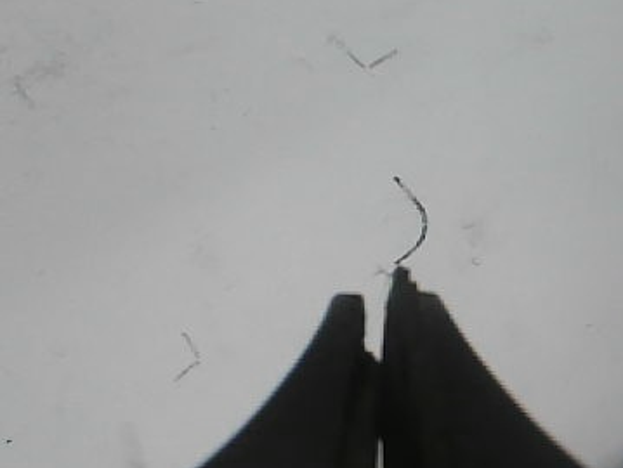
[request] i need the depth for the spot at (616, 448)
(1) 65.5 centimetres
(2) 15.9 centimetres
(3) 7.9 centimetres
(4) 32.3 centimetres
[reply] (4)
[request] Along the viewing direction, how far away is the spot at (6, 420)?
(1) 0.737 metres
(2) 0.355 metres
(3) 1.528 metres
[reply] (2)
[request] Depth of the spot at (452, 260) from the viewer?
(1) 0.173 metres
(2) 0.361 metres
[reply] (2)
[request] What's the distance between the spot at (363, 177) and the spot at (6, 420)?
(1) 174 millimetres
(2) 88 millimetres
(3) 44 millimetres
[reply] (1)
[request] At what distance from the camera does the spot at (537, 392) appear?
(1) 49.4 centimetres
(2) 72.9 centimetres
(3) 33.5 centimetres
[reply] (3)
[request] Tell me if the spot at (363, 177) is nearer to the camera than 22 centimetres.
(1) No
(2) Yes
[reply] (1)
